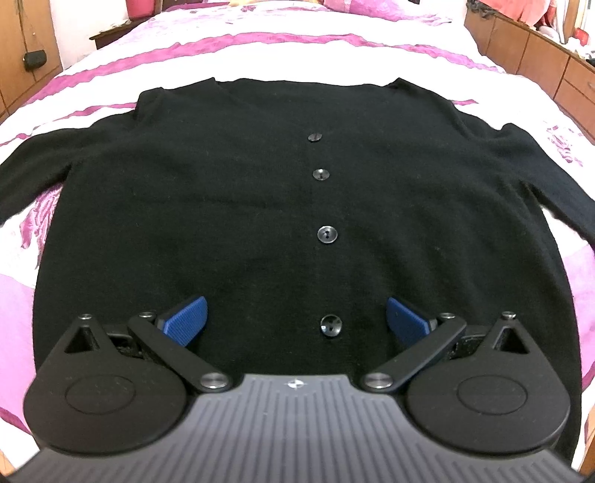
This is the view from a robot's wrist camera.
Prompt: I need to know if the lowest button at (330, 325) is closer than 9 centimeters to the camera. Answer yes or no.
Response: No.

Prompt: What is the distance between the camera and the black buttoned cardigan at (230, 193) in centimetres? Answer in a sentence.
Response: From where the picture was taken, the black buttoned cardigan at (230, 193) is about 19.4 centimeters away.

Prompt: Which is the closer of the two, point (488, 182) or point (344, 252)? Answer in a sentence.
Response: Of point (344, 252) and point (488, 182), the one nearer the lens is point (344, 252).

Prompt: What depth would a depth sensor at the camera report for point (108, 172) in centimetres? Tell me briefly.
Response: The camera sees point (108, 172) at a depth of 19.6 centimeters.

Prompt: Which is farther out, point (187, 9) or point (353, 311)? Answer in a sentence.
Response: Out of point (187, 9) and point (353, 311), the one further from the camera is point (187, 9).

